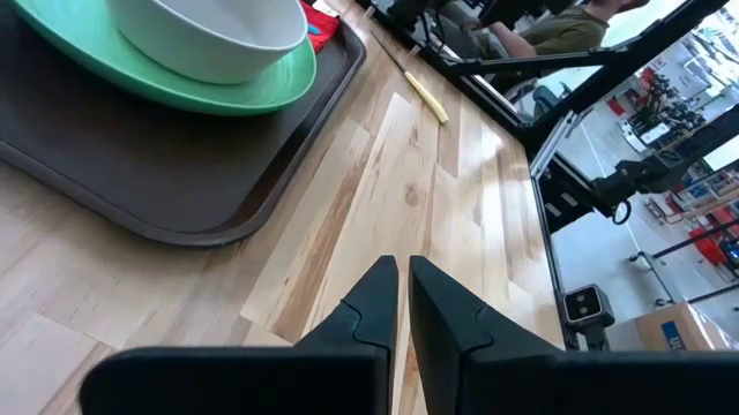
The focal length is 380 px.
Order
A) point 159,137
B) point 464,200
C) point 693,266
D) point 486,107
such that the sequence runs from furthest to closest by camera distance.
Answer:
point 693,266, point 486,107, point 464,200, point 159,137

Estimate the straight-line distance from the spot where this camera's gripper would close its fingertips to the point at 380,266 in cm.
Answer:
1.6

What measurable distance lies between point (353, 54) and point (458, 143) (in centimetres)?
21.4

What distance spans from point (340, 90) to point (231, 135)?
15.9 centimetres

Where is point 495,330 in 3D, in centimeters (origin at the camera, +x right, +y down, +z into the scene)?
(2.1, 2.1, 6.4)

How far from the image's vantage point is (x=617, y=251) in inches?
140.74

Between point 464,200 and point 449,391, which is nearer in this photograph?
point 449,391

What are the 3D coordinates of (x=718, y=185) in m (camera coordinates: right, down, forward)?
(4.116, -0.308, 4.388)

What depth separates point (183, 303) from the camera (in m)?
0.221

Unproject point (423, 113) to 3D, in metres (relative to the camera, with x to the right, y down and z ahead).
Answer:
(0.080, -0.152, 0.582)

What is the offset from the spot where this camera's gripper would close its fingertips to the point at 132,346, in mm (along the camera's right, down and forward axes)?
(-136, 52, 86)

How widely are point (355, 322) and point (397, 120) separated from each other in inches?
18.71

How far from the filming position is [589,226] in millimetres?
3519

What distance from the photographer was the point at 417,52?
72.3cm

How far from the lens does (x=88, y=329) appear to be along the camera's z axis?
18.7cm

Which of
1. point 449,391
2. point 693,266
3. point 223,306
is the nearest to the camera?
point 449,391

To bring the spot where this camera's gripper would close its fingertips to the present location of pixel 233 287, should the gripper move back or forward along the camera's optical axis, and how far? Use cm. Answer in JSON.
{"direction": "forward", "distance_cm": 13.5}

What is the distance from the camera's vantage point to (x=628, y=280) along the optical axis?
3316mm

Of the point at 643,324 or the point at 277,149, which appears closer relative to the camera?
the point at 277,149

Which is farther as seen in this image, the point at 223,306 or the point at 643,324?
the point at 643,324

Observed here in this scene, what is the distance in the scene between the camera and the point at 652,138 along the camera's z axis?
4248mm

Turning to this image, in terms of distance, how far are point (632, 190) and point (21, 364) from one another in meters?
0.968

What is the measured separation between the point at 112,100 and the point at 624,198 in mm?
933

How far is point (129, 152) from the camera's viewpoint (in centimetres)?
25.1

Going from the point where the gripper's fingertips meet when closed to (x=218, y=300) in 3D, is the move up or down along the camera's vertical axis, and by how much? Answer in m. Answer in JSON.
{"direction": "down", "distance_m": 0.037}

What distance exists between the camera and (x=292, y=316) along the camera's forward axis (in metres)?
0.258
